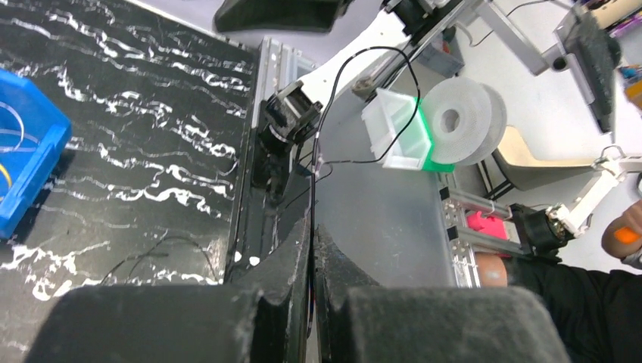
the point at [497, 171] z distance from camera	231.7 cm.
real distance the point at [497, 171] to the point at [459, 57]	124.1 cm.
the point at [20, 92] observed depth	36.3 cm.
